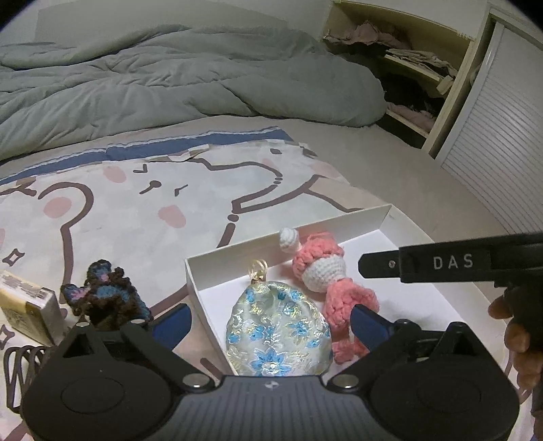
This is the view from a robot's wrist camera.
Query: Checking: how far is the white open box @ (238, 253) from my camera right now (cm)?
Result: 22.9 cm.
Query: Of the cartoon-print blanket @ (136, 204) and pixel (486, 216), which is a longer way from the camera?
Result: Pixel (486, 216).
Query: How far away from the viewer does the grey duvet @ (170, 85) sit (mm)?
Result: 488 mm.
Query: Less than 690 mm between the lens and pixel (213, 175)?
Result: Yep.
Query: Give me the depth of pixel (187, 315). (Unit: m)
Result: 0.133 m.
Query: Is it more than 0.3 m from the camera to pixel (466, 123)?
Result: Yep.
